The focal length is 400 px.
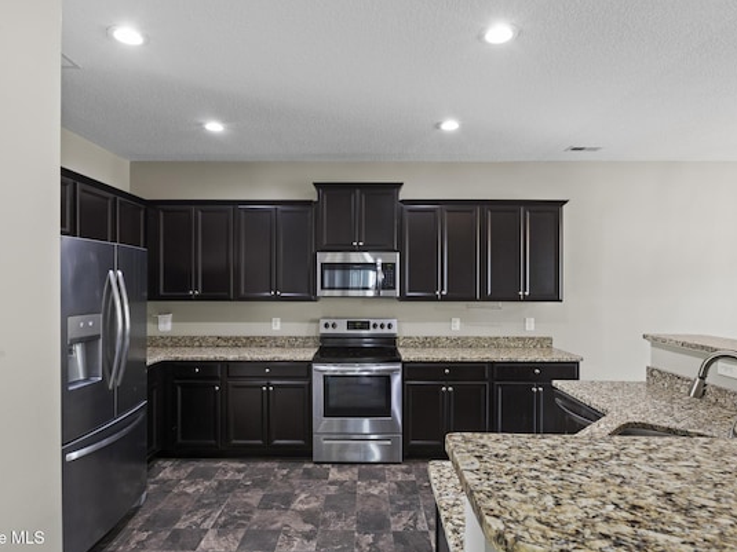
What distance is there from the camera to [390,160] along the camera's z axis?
13.1 ft

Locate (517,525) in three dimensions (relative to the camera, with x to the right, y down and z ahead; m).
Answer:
(0.17, 0.29, 0.48)

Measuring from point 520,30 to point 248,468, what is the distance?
11.8ft

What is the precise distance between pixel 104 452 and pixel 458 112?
10.3 feet

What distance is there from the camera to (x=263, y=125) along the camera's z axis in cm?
311

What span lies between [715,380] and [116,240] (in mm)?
3986

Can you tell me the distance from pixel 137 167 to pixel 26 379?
13.0ft

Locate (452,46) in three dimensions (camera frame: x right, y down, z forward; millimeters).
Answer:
(417, -1149, 2008)

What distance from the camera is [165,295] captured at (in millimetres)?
3749

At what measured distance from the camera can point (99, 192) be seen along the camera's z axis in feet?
9.72

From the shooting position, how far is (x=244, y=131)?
3223mm

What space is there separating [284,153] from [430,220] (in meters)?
1.53

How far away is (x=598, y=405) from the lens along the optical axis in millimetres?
2058

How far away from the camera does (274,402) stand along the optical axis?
354 cm

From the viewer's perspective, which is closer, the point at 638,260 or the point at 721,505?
the point at 721,505

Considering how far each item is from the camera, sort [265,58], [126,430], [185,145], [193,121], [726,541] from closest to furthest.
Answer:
[726,541] → [265,58] → [126,430] → [193,121] → [185,145]

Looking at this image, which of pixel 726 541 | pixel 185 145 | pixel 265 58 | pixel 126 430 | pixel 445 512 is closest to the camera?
pixel 726 541

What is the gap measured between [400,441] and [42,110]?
3.37 metres

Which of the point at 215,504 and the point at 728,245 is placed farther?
the point at 728,245

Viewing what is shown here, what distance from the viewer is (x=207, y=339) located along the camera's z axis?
13.2 ft

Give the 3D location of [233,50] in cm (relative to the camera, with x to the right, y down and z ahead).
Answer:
(-69, -116, 204)

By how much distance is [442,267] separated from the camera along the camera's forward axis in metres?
3.78
